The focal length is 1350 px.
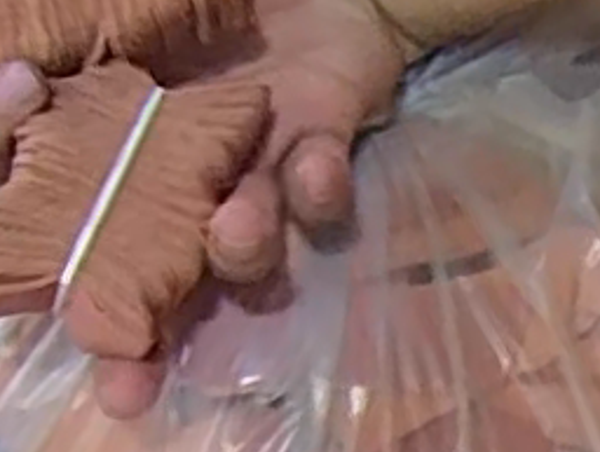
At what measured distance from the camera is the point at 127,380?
321 mm

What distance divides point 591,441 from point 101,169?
14.4cm

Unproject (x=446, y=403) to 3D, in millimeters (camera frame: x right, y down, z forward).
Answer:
(38, 47, 353)

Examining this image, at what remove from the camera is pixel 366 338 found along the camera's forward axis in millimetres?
362

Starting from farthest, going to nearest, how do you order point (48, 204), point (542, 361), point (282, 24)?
point (282, 24) → point (542, 361) → point (48, 204)

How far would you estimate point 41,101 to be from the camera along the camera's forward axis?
0.33m

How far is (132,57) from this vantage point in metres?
0.34

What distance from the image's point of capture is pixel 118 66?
13.47 inches

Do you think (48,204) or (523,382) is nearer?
(48,204)

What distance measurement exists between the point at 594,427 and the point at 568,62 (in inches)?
5.39

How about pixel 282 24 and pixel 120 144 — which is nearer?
pixel 120 144

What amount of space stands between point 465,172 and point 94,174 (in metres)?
0.11

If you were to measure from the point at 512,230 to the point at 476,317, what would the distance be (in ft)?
0.09

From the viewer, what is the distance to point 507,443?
0.35m

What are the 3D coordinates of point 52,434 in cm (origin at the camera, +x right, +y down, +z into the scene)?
(-6.9, 5.8, 37.4)

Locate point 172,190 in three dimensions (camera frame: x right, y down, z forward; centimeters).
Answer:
(-3.1, -0.8, 32.6)

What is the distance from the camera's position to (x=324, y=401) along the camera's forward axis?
35.5cm

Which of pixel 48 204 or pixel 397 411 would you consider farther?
pixel 397 411

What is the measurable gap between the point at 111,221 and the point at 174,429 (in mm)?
70

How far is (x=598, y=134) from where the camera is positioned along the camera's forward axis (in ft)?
1.17

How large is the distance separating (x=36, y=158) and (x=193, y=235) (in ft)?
0.14

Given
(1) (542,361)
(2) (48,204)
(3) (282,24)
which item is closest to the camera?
(2) (48,204)

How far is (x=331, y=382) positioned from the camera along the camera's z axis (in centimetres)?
35.7
